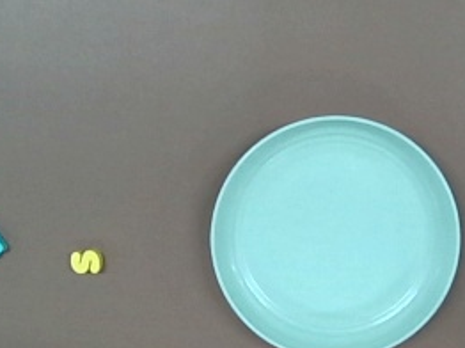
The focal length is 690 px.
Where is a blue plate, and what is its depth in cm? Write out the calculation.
Position in the image: (334, 233)
Edges: (212, 237), (458, 237)
Size in pixels = 458 - 212 = 246 px
Actual size ≈ 19.7 cm
Depth = focal length · actual size / size in pixels = 690 · 19.7 / 246 = 55.3 cm
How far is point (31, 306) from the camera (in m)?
0.588
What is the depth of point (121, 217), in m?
0.571
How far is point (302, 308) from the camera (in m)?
0.576
